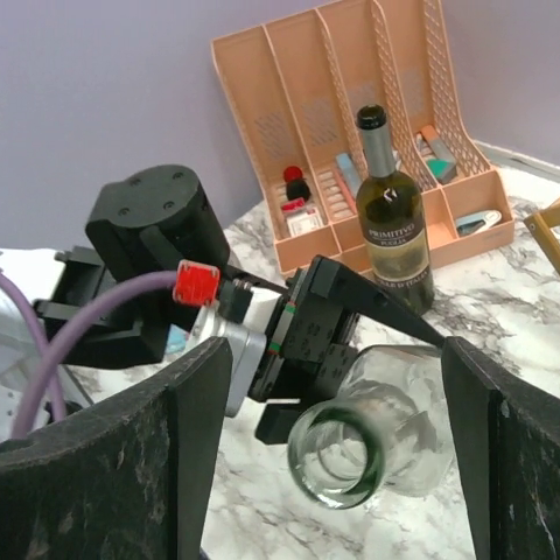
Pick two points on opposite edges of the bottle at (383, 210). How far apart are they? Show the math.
Actual size ≈ 7.0 cm
Opposite edges: (359, 214), (422, 206)
Size in the image = √((422 − 359)² + (214 − 206)²) = 64 px
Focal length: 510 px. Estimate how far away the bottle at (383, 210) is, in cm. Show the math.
Distance = focal length × actual size / size in the image = 510 × 7.0 / 64 = 55.8 cm
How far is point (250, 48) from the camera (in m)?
0.74
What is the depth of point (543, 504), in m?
0.07
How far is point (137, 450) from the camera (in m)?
0.09
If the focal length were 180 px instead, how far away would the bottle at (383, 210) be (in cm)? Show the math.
Distance = focal length × actual size / size in the image = 180 × 7.0 / 64 = 19.7 cm
